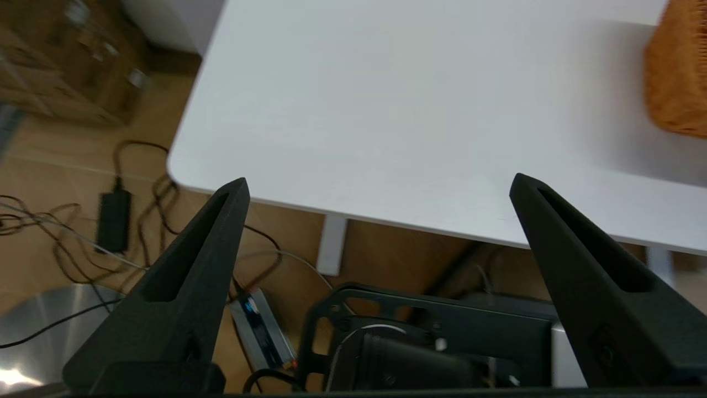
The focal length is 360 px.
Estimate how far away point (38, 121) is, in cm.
98.7
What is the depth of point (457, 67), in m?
0.416
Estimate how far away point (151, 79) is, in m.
1.036
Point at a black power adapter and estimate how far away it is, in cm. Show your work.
Location: (113, 219)
Opposite edges: (111, 251), (116, 179)
Size in pixels = sqrt((116 - 111)^2 + (251 - 179)^2) = 72 px
Real size ≈ 19.5 cm
Distance = focal length * real size / size in pixels = 360 * 19.5 / 72 = 97.5 cm
